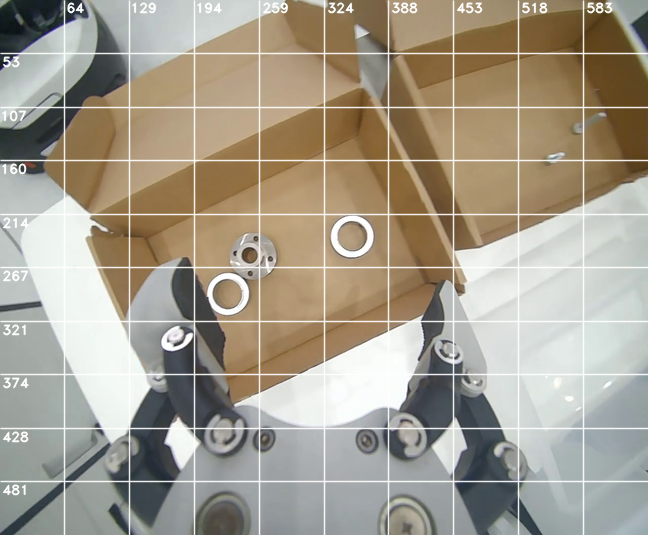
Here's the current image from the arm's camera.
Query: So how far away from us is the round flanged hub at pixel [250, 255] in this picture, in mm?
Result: 290 mm.
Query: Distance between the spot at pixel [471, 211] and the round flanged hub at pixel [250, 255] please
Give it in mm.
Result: 278 mm.
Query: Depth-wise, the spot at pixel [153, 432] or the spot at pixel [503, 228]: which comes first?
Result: The spot at pixel [153, 432].
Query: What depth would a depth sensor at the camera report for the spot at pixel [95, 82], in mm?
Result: 804 mm.
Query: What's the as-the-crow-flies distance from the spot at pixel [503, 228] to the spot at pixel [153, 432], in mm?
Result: 356 mm.
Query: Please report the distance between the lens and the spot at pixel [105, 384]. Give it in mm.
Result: 294 mm.
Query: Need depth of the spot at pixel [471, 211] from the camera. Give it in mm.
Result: 296 mm.
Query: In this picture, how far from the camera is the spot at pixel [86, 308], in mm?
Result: 296 mm.
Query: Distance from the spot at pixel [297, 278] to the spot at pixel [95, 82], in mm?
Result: 1174 mm.
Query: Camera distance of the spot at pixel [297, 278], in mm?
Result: 294 mm.
